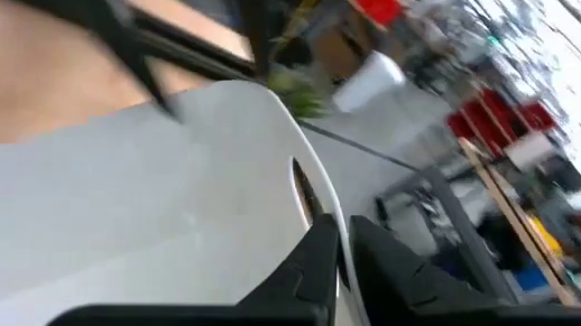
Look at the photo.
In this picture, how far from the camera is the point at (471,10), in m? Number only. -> 3.995
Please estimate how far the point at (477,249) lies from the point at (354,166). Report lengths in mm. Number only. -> 1113
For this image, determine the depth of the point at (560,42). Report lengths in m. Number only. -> 3.581
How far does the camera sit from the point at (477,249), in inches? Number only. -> 83.0
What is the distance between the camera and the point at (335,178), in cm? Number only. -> 257.2
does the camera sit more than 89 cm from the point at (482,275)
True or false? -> True.
